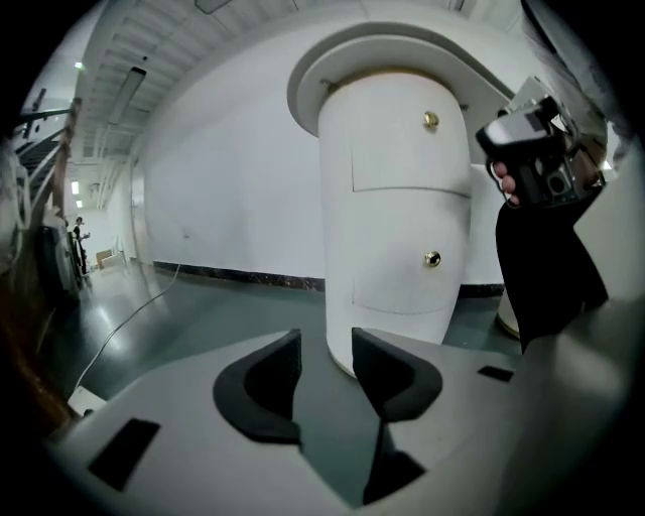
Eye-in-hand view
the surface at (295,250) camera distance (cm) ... 87.8
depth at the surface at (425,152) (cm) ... 18.3
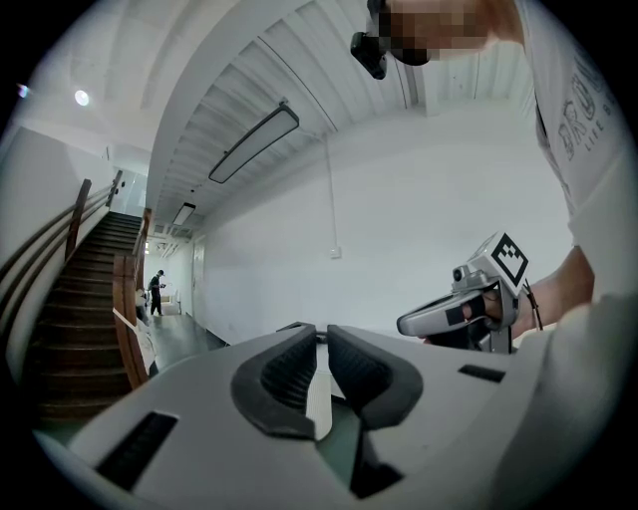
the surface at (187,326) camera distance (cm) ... 268.5
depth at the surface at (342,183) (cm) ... 123.3
